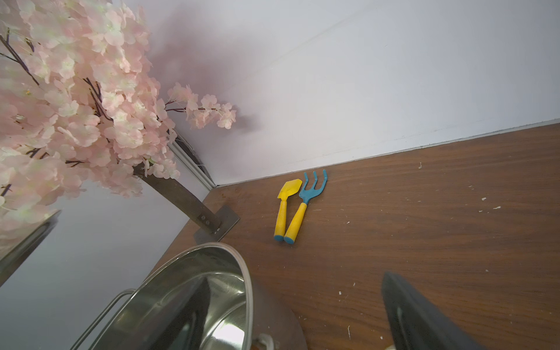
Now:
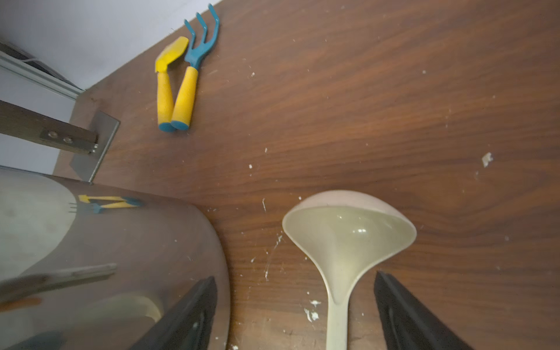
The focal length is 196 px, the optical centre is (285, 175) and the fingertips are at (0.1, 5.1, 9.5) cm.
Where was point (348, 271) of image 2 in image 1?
out of view
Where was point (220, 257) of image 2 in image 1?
out of view
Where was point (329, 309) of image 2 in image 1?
out of view
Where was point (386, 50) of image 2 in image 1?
[455, 243]
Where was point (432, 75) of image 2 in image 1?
[494, 275]
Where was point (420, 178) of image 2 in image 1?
out of view
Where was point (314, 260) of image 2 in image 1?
out of view
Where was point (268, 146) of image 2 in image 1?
[356, 282]
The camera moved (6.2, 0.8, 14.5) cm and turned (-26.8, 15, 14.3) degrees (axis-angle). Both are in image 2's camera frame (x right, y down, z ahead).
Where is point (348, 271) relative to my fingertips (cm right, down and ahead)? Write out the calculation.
Same point in image 1: out of view, so can't triangulate
Estimated depth ≈ 16.3 cm
Right of the camera ≈ 5.2 cm
Down from the camera ≈ 7.4 cm
From the fingertips = (right, down, depth) - fingertips = (5.2, 7.4, 16.3) - (0.1, 5.1, 9.5) = (5.1, 2.3, 6.8) cm
Between the fingers? no
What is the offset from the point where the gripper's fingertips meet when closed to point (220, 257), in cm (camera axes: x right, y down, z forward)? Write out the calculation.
Same point in image 1: out of view, so can't triangulate
Estimated depth ≈ 21.5 cm
Right of the camera ≈ -7.1 cm
Down from the camera ≈ 8.4 cm
From the fingertips = (right, down, depth) - fingertips = (-7.1, 8.4, 21.5) - (0.1, 5.1, 9.5) = (-7.2, 3.3, 12.0) cm
Between the fingers? no
